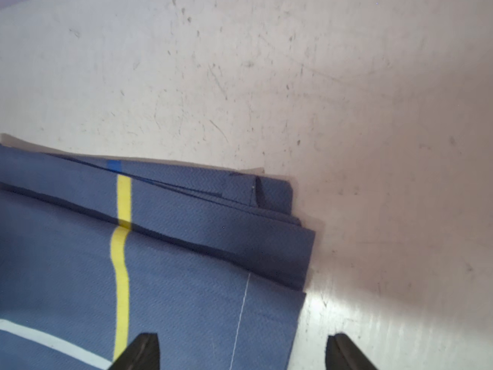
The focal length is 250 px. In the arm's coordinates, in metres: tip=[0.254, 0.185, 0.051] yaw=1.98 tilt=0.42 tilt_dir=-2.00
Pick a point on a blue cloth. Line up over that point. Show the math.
Blue cloth: at (220, 312)
Where the gripper would land: (270, 300)
Gap right in the picture: about -0.028 m
Gap up in the picture: about -0.011 m
Picture right, in the arm's axes = (cos(yaw), sin(yaw)) = (cos(1.98), sin(1.98)) = (-0.398, 0.917)
Picture up, in the arm's axes = (-sin(yaw), cos(yaw)) = (-0.917, -0.398)
Move = gap right * picture right + gap up * picture up = -0.028 * (-0.398, 0.917) + (-0.011) * (-0.917, -0.398) = (0.021, -0.021) m
Goal = tip + move = (0.254, 0.185) + (0.021, -0.021) = (0.275, 0.164) m
Length of the move = sqrt(0.021^2 + (-0.021)^2) = 0.030 m
Lined up already (within 0.02 m)? 0.030 >= 0.02, so no
